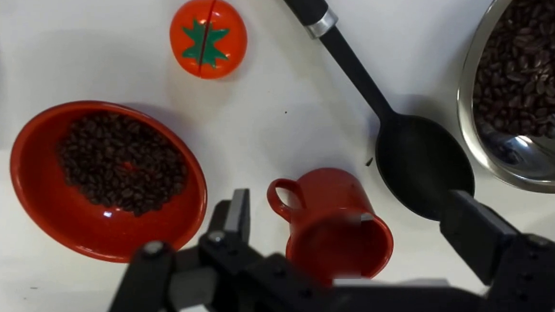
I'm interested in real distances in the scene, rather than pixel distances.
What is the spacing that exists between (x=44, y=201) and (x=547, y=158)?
457 millimetres

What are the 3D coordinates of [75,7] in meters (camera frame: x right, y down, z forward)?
(-0.161, -0.119, 0.282)

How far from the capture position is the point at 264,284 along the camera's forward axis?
0.284 ft

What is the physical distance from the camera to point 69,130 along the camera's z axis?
30.9cm

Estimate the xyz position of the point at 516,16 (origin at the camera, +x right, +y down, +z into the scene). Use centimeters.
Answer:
(18.9, -11.1, 28.0)

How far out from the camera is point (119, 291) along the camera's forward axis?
0.291 feet

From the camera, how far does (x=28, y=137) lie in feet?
0.914

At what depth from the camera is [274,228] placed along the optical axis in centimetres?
38.9

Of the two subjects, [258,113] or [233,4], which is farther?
[258,113]

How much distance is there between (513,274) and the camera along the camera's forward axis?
0.093 metres

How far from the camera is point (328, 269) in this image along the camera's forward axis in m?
0.320

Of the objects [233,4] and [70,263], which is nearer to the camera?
[233,4]

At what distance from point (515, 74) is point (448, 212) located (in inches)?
8.29

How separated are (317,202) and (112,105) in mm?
178

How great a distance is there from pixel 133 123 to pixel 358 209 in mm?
207

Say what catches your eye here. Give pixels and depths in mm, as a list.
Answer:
- round red-orange tomato [209, 38]: 253 mm
- wide glossy red bowl [77, 218]: 346 mm
- small red handled cup [333, 195]: 302 mm
- large black-headed serving spoon [422, 161]: 317 mm

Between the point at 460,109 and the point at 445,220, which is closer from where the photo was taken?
the point at 445,220

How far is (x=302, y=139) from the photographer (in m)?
0.338
